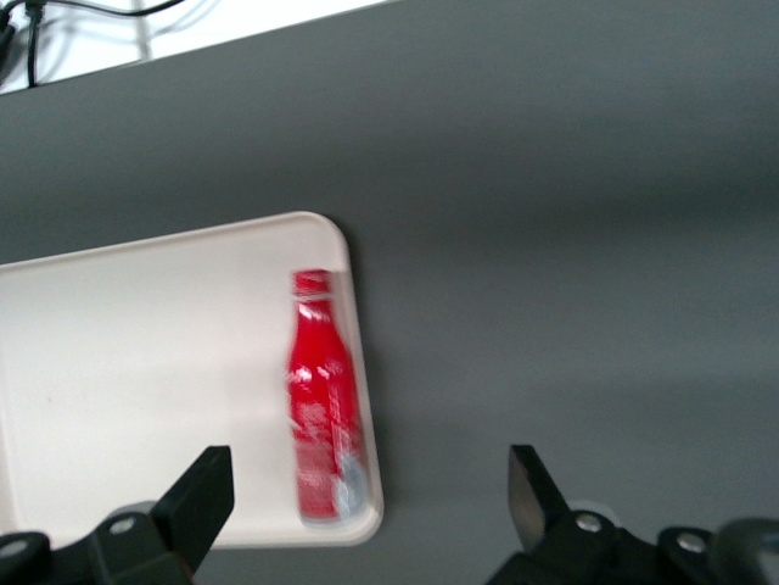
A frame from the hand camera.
How wide must the gripper open to fit around the coke bottle at pixel (325, 416)? Roughly is fine. Reply in plain English.

The width across the coke bottle at pixel (325, 416) works out to 5 cm.

Tell me how long the coke bottle at pixel (325, 416) is, end to end. Roughly is fine. Reply in plain English.

Along its longest axis, the coke bottle at pixel (325, 416) measures 19 cm.

depth of the tray at pixel (135, 390)
Roughly is fine. Reply in plain English.

From where the picture was taken, the tray at pixel (135, 390) is about 42 cm away.

Give me the range from the camera to the coke bottle at pixel (325, 416). Roughly is fine. Reply in plain English.

The coke bottle at pixel (325, 416) lies at roughly 35 cm from the camera.

